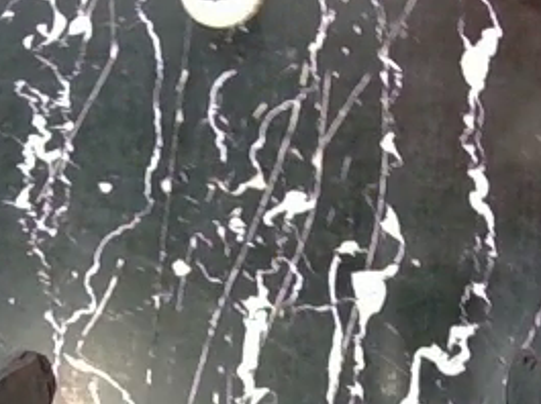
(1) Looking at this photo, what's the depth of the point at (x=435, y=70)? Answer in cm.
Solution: 34.7 centimetres
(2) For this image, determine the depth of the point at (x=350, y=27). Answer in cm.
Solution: 35.4 centimetres
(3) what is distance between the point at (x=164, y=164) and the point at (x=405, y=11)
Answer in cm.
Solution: 12.3 centimetres
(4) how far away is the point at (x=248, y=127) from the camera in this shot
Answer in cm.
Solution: 35.0 centimetres
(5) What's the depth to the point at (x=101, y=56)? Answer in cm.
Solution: 36.2 centimetres
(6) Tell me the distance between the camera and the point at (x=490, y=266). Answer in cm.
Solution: 33.1 centimetres
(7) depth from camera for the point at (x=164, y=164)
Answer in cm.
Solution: 35.1 centimetres
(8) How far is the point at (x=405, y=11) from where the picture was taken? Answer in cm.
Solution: 35.3 centimetres
